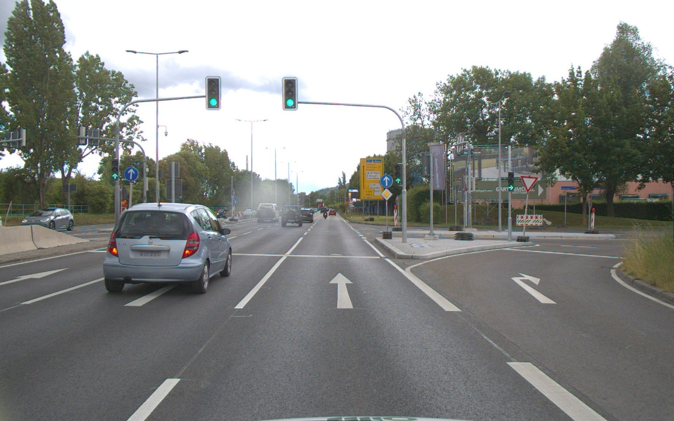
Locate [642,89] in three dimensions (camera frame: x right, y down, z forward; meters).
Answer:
(27.36, -10.20, 51.64)

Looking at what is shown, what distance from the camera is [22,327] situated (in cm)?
717

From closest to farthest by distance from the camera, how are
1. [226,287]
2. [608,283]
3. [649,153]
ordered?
[226,287] < [608,283] < [649,153]

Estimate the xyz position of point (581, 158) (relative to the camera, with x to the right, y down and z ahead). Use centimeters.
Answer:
(2344, -455, 5563)

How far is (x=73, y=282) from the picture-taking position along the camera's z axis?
37.4 feet

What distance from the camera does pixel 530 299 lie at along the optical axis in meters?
10.1

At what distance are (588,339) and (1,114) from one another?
48813mm

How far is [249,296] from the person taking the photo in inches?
391

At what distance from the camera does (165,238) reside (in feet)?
30.1

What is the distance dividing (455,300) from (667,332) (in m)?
3.36

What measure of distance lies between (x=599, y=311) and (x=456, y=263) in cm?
788

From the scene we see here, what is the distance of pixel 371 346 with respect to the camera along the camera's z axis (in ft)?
20.8

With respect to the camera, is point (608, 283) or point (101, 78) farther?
point (101, 78)

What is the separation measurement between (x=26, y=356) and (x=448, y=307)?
5.91 m

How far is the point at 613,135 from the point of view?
45.5 meters

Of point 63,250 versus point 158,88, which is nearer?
point 63,250

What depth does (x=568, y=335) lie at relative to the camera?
23.4 feet

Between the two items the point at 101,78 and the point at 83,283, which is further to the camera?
the point at 101,78

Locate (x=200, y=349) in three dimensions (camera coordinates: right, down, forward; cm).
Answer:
(-158, 151, 629)

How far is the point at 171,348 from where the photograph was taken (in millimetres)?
6270

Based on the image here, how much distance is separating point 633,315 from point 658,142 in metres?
41.8

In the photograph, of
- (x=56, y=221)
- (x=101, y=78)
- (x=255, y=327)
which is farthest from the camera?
(x=101, y=78)

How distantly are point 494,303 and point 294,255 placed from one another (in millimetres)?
10144
